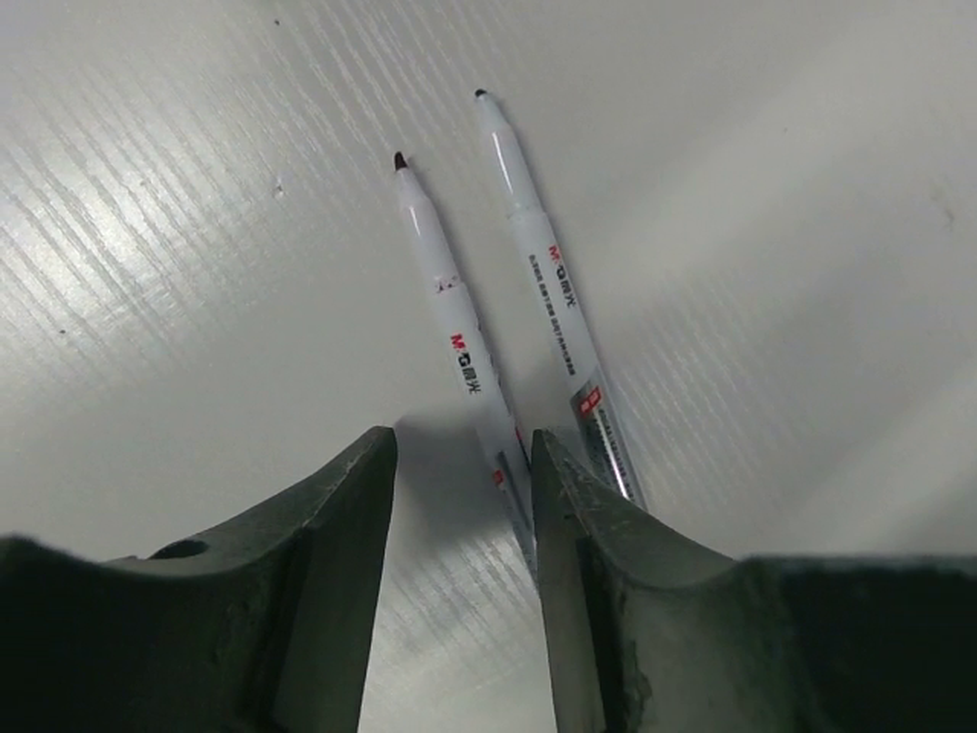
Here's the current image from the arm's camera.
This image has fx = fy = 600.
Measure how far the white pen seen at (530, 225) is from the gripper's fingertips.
Around 5.4 cm, I'd say.
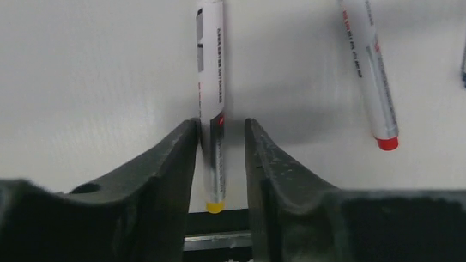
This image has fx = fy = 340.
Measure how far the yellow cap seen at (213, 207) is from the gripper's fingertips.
Around 4.1 cm, I'd say.
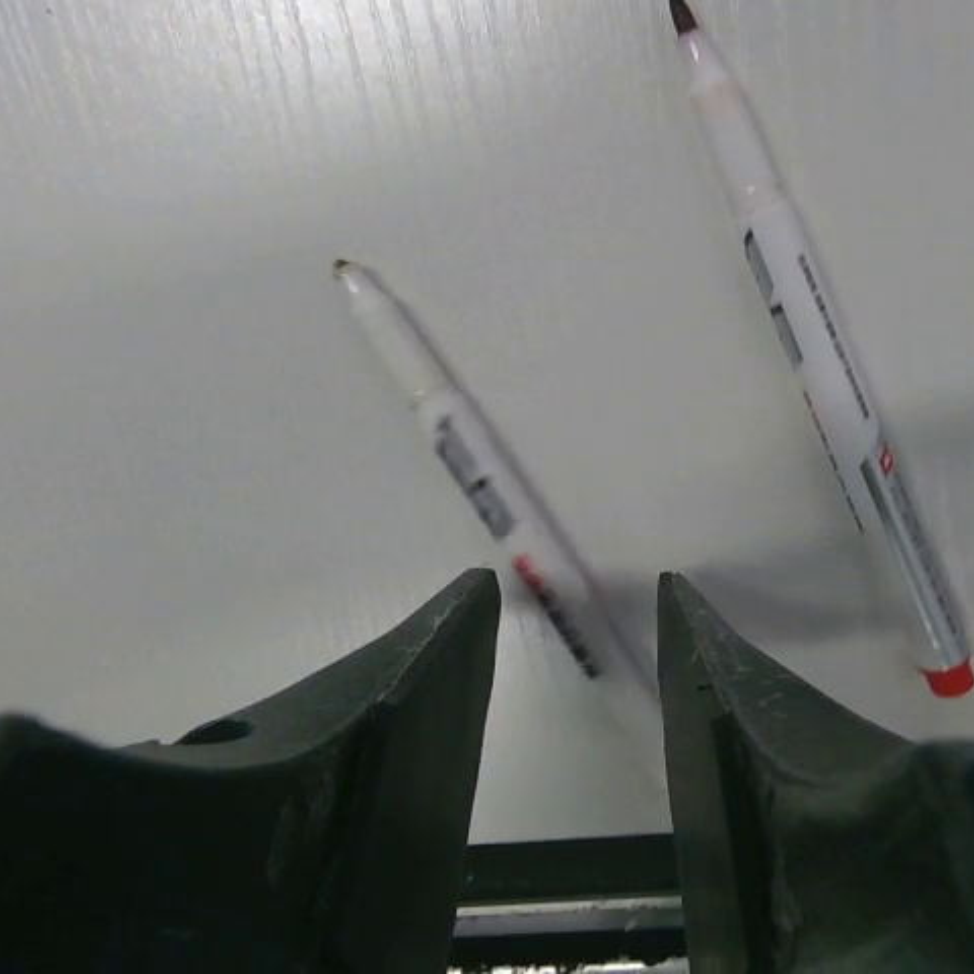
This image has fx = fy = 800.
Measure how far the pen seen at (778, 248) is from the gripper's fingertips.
Around 6.8 cm, I'd say.
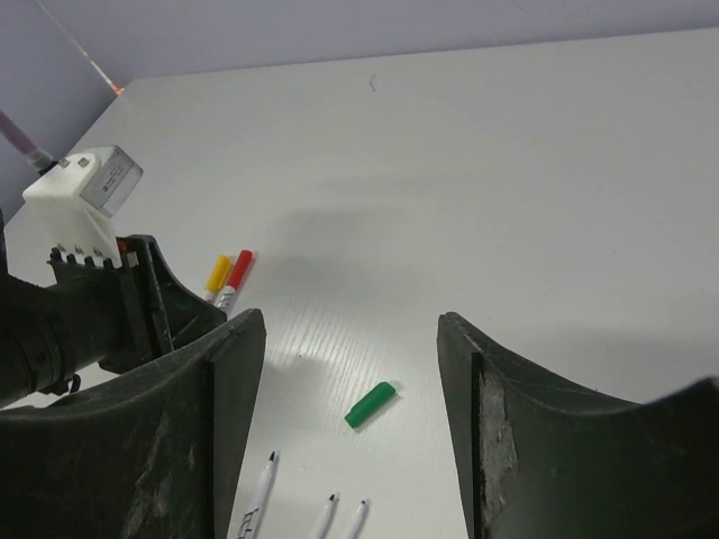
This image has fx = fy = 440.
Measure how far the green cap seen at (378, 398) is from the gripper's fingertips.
Around 19.2 cm, I'd say.
